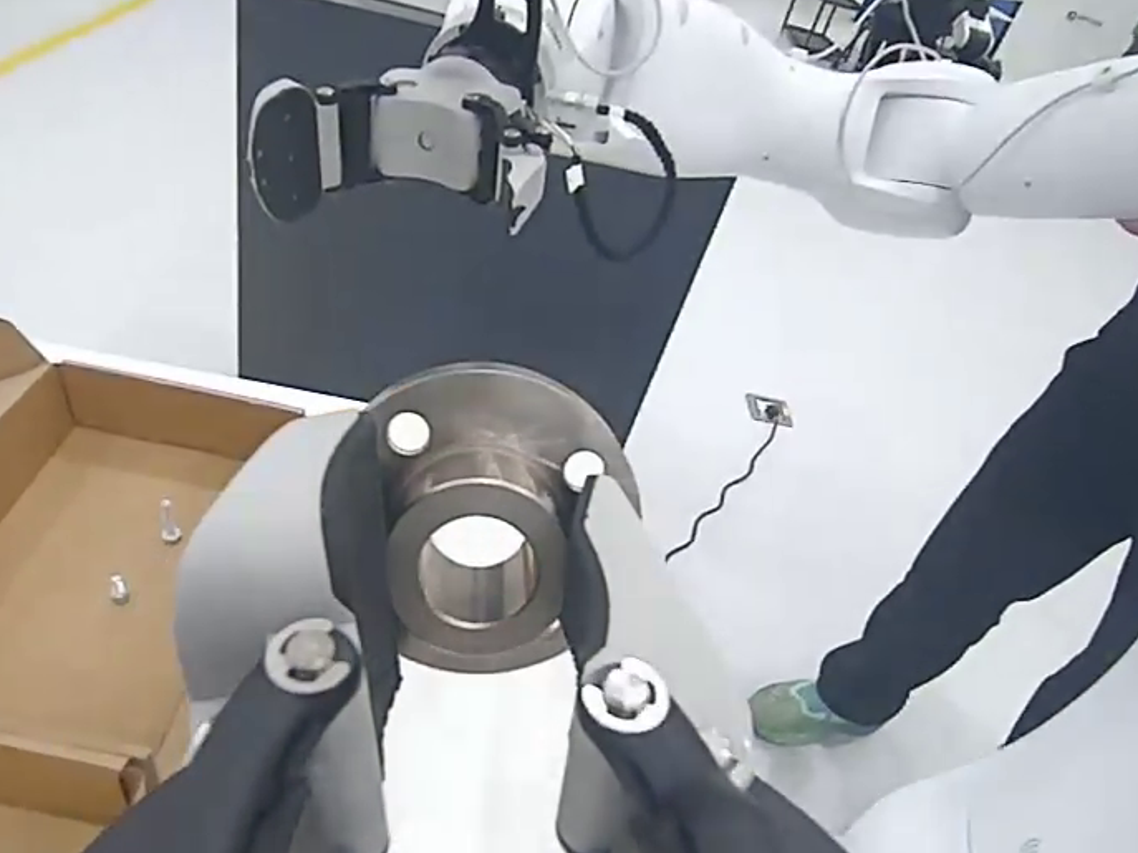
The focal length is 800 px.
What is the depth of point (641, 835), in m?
0.084
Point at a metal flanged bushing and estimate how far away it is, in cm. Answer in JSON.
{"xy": [482, 491], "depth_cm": 12.7}
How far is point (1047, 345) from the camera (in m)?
2.928
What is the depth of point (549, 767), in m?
0.539
